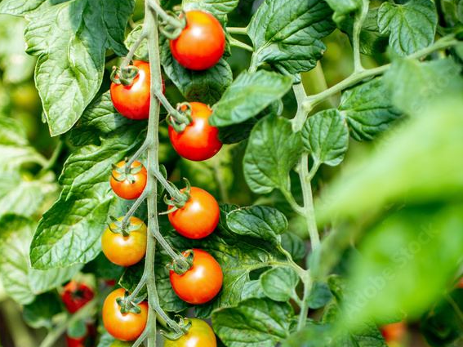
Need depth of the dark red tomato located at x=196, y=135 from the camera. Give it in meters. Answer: 0.294
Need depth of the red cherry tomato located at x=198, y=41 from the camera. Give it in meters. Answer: 0.284
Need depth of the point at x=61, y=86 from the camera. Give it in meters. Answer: 0.319
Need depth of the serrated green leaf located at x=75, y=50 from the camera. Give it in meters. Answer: 0.320
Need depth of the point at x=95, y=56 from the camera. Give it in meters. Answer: 0.320
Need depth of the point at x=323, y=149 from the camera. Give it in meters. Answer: 0.298
